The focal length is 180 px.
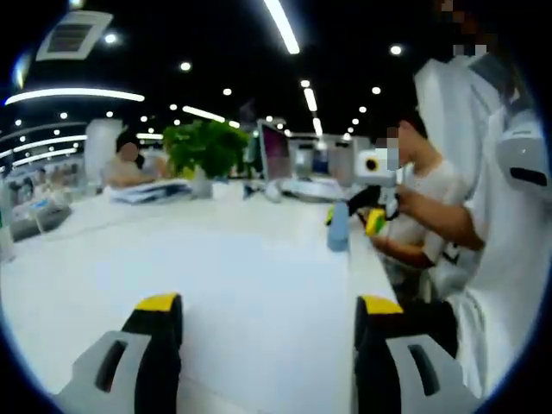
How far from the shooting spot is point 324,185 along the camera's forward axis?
2.818 feet

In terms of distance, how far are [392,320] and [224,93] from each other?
514.5cm

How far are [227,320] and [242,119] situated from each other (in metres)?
2.24

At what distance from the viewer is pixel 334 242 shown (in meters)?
0.22

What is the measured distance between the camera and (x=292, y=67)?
110.00 inches

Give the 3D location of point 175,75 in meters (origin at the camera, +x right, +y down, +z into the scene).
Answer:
(-2.164, -2.965, 2.645)

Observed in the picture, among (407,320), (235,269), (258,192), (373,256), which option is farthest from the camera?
(258,192)

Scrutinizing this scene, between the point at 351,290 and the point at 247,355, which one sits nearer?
the point at 247,355

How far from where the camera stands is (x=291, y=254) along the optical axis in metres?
0.22

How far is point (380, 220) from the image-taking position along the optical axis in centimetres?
24.3

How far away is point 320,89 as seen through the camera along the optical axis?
3546 mm

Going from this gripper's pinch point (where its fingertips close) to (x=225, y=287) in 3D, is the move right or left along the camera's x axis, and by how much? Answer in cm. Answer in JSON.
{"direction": "left", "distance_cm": 4.4}

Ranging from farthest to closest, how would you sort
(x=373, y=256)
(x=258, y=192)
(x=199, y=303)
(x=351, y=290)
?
(x=258, y=192) > (x=373, y=256) > (x=351, y=290) > (x=199, y=303)

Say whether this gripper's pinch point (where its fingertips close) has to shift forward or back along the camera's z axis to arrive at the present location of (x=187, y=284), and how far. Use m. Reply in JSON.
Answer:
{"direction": "forward", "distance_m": 0.025}

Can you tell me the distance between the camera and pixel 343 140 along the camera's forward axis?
527.7cm

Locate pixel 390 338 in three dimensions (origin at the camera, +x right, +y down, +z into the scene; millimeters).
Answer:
(53, 58, 57)

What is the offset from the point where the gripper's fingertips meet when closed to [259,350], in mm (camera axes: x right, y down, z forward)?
(-8, 35, -34)

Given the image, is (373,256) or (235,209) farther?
(235,209)

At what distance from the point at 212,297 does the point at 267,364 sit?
0.08 meters

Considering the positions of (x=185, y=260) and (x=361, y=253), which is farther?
(x=361, y=253)

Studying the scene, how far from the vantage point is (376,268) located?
183 millimetres

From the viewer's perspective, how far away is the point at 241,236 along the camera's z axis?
27.1 centimetres

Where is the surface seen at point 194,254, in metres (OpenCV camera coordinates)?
(-0.101, 0.050, 0.208)

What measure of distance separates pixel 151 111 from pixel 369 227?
20.309 feet

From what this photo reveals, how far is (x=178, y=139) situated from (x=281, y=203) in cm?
36.5

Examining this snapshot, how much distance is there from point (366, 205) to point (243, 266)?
9.82 inches

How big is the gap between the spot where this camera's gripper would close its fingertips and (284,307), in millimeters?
27
